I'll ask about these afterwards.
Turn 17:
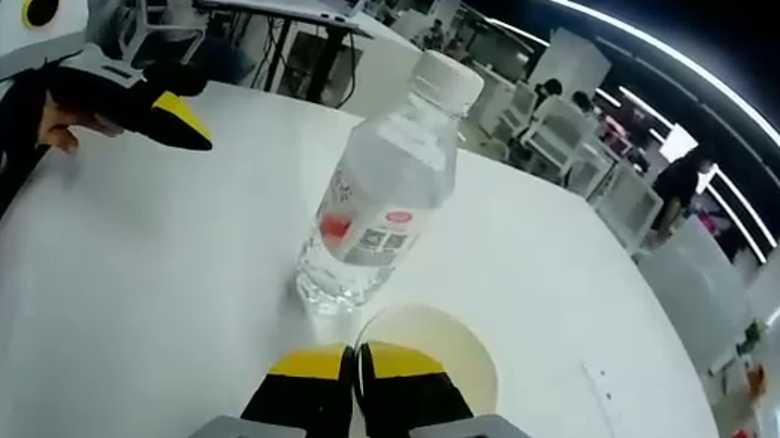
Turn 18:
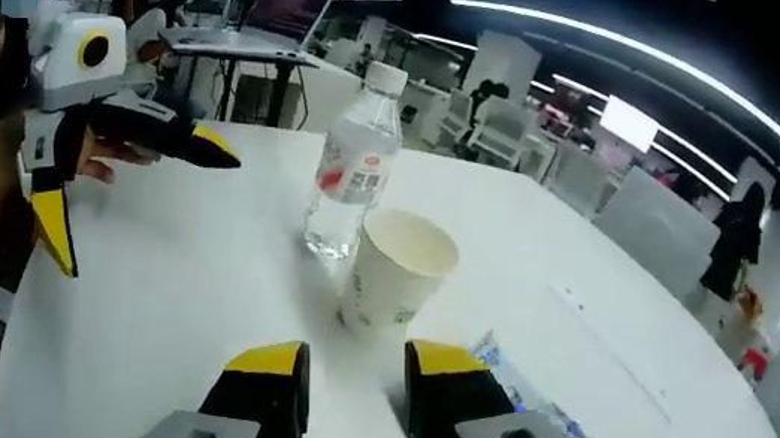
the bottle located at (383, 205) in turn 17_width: 5.4cm
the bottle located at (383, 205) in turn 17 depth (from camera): 14.7cm
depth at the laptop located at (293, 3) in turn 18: 57.0cm
